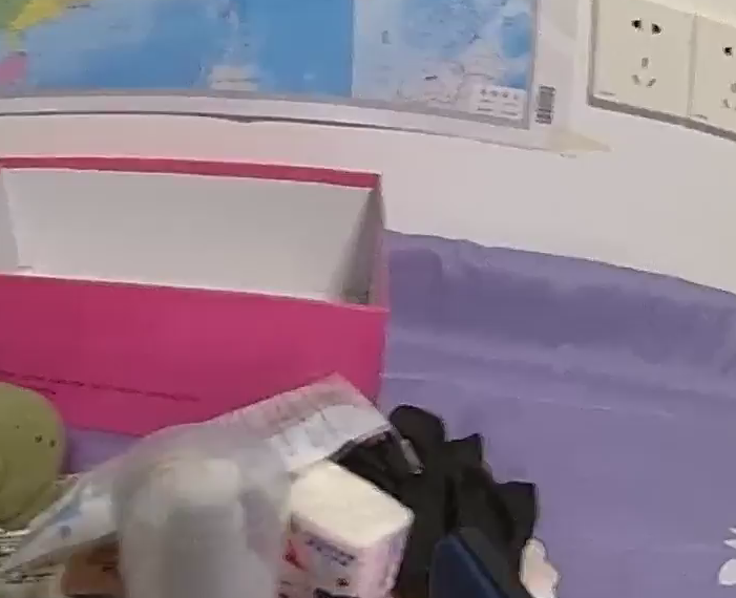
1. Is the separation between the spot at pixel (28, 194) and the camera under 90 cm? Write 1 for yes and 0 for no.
1
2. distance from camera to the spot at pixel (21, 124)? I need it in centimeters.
About 46.7 cm.
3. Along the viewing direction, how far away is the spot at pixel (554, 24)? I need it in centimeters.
About 43.6 cm.
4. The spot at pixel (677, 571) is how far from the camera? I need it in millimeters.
About 284 mm.
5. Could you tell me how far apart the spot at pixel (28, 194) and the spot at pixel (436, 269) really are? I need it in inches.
About 12.3 in.
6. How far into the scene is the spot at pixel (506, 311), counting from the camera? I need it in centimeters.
About 48.5 cm.
